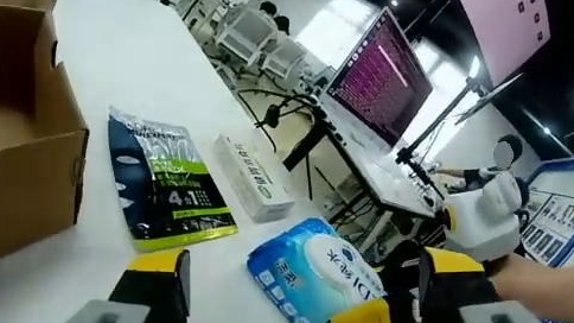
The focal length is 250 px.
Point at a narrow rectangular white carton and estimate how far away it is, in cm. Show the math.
Location: (254, 177)
Edge pixels: (219, 135), (278, 217)
Apparent size = √((278 - 219)² + (217 - 135)²) = 101 px
Physical size ≈ 13.0 cm
Depth = focal length × physical size / apparent size = 250 × 13.0 / 101 = 32.2 cm
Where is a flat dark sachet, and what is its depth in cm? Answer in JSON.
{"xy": [167, 181], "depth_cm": 21.7}
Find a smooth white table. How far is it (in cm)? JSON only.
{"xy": [132, 68], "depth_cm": 31.2}
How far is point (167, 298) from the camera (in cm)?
6.4
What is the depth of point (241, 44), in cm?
260.6
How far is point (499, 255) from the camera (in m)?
0.149
